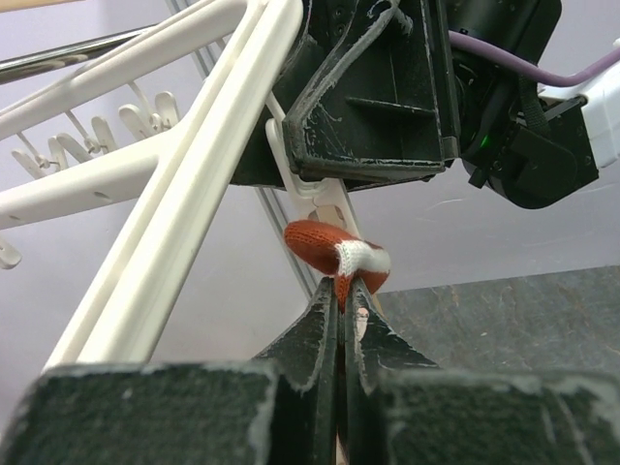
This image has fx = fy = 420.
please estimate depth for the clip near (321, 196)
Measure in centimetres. Estimated at 13.9 cm.
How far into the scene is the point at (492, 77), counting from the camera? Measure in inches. About 9.8 in.
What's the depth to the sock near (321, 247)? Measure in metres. 0.128 m, roughly.
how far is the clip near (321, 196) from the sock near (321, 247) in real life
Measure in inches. I'd say 0.8 in.
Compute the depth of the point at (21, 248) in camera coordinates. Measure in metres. The camera is 0.491 m from the point at (21, 248).
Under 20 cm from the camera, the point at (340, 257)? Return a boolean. true
